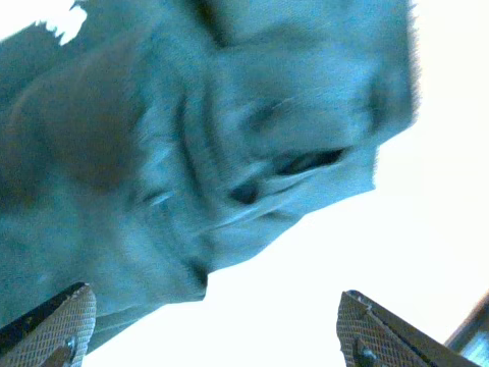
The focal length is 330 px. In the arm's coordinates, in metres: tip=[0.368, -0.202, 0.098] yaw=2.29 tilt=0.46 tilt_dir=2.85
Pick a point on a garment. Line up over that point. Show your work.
Garment: at (37, 215)
Where the gripper would land: (143, 205)
Gap right in the picture ≈ -0.054 m
Gap up in the picture ≈ 0.004 m
Picture right, in the arm's axes = (cos(yaw), sin(yaw)) = (cos(2.29), sin(2.29)) = (-0.659, 0.752)
Picture up, in the arm's axes = (-sin(yaw), cos(yaw)) = (-0.752, -0.659)
Move = gap right * picture right + gap up * picture up = -0.054 * (-0.659, 0.752) + 0.004 * (-0.752, -0.659) = (0.033, -0.043) m
Target = tip + move = (0.368, -0.202) + (0.033, -0.043) = (0.401, -0.245) m
Distance to move = sqrt(0.033^2 + (-0.043)^2) = 0.054 m
Lined up before the move (within 0.02 m)? 0.054 >= 0.02, so no
